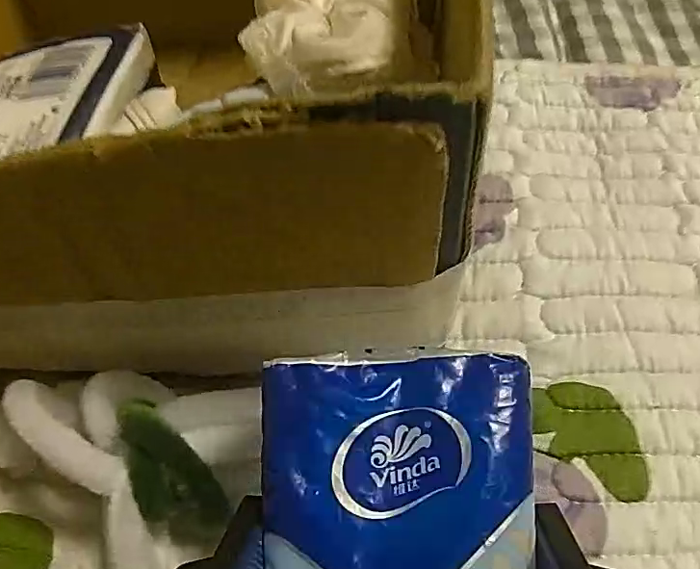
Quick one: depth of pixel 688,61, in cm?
24.4 cm
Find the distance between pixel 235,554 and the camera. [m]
0.086 m
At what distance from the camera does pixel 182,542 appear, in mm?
133 mm
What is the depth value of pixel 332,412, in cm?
10.3 cm
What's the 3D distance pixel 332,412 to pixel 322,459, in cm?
0.9 cm
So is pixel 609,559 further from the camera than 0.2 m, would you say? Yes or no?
No
